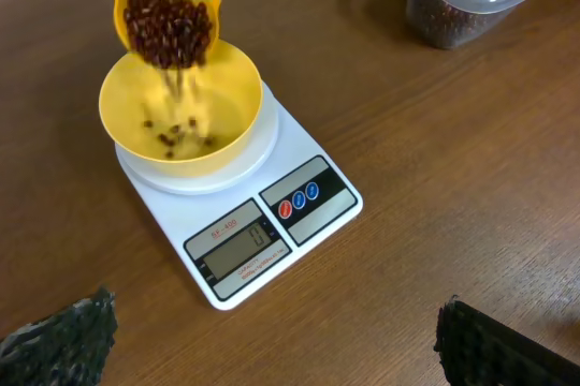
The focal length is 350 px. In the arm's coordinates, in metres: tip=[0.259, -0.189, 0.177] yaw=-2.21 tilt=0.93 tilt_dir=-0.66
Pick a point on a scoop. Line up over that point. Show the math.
Scoop: at (167, 26)
Where the gripper would land: (274, 352)
Offset right in the picture ~ -0.070 m
Offset up in the picture ~ 0.178 m
Picture right, in the arm's axes = (cos(yaw), sin(yaw)) = (cos(-2.21), sin(-2.21)) = (-0.597, -0.803)
Picture up, in the arm's axes = (-sin(yaw), cos(yaw)) = (0.803, -0.597)
Move = offset right * picture right + offset up * picture up = -0.070 * (-0.597, -0.803) + 0.178 * (0.803, -0.597) = (0.185, -0.050) m
Target = tip + move = (0.259, -0.189) + (0.185, -0.050) = (0.444, -0.239) m
Length of the move = sqrt(0.185**2 + (-0.050)**2) = 0.192 m
Already lined up (within 0.02 m)? 0.192 >= 0.02, so no
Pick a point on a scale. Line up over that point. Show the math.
Scale: at (259, 214)
Where the gripper would land: (274, 352)
Offset right in the picture ~ -0.014 m
Offset up in the picture ~ 0.103 m
Picture right, in the arm's axes = (cos(yaw), sin(yaw)) = (cos(-2.21), sin(-2.21)) = (-0.597, -0.803)
Picture up, in the arm's axes = (-sin(yaw), cos(yaw)) = (0.803, -0.597)
Move = offset right * picture right + offset up * picture up = -0.014 * (-0.597, -0.803) + 0.103 * (0.803, -0.597) = (0.091, -0.050) m
Target = tip + move = (0.259, -0.189) + (0.091, -0.050) = (0.350, -0.239) m
Length of the move = sqrt(0.091**2 + (-0.050)**2) = 0.104 m
Already lined up (within 0.02 m)? 0.104 >= 0.02, so no
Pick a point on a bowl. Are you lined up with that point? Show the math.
Bowl: at (228, 102)
Where the gripper would land: (274, 352)
Offset right in the picture ~ -0.044 m
Offset up in the picture ~ 0.198 m
Picture right, in the arm's axes = (cos(yaw), sin(yaw)) = (cos(-2.21), sin(-2.21)) = (-0.597, -0.803)
Picture up, in the arm's axes = (-sin(yaw), cos(yaw)) = (0.803, -0.597)
Move = offset right * picture right + offset up * picture up = -0.044 * (-0.597, -0.803) + 0.198 * (0.803, -0.597) = (0.185, -0.083) m
Target = tip + move = (0.259, -0.189) + (0.185, -0.083) = (0.444, -0.272) m
Length of the move = sqrt(0.185**2 + (-0.083)**2) = 0.203 m
Lined up (within 0.02 m)? 0.203 >= 0.02, so no
